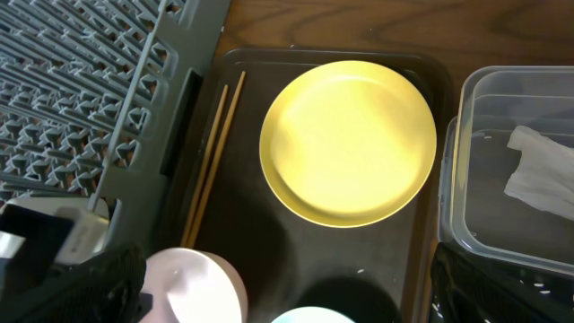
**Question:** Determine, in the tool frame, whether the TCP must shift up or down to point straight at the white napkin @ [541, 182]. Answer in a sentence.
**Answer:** In the gripper frame, pointing straight at the white napkin @ [541, 182] requires the gripper to move down.

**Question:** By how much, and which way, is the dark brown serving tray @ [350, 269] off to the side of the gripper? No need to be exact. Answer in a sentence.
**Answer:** The side offset from the fingertips to the dark brown serving tray @ [350, 269] works out to 7 cm right.

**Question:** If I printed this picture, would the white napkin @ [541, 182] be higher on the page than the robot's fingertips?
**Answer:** Yes.

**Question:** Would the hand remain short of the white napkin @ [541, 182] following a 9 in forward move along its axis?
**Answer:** no

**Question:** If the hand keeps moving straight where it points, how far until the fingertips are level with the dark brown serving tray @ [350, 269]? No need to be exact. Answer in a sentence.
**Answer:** The along-axis distance from the fingertips to the dark brown serving tray @ [350, 269] works out to 15 cm.

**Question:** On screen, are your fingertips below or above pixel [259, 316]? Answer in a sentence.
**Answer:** In the shot, the fingertips are above pixel [259, 316].

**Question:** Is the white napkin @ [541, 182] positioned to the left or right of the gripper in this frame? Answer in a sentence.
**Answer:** For alignment with the white napkin @ [541, 182], the direction of travel is right.

